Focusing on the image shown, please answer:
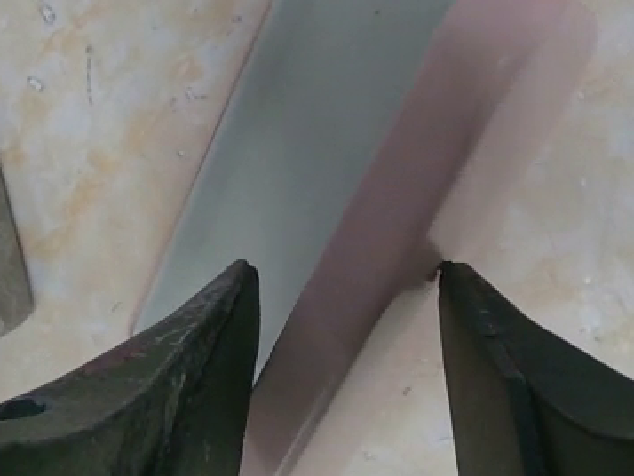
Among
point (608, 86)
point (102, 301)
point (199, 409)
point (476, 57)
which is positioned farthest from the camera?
point (102, 301)

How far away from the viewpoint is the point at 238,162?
0.217 metres

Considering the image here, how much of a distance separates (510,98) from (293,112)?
95 mm

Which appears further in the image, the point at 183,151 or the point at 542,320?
the point at 183,151

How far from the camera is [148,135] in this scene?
0.227 m

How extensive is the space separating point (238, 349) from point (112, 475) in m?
0.062

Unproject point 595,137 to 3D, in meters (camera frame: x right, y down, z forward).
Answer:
(0.075, -0.027, 0.180)

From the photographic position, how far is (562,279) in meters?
0.195

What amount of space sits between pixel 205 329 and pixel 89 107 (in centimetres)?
14.8

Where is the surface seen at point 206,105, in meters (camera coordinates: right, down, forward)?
(-0.034, -0.041, 0.217)

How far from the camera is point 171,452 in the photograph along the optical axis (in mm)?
85

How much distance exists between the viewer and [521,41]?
0.377 ft

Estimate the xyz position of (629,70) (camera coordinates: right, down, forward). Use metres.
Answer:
(0.081, -0.044, 0.172)

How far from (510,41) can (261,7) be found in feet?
0.343

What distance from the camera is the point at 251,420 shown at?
0.478 ft

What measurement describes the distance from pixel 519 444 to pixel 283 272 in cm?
14.6

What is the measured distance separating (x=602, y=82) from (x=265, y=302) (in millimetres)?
121

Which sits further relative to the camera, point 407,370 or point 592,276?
point 407,370

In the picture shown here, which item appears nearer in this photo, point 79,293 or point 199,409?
point 199,409

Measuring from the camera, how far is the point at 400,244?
12.9 centimetres

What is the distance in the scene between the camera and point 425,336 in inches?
8.44

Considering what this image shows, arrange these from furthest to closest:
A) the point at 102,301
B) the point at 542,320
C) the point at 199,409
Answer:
the point at 102,301 > the point at 542,320 > the point at 199,409

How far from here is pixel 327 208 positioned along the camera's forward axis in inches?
8.21
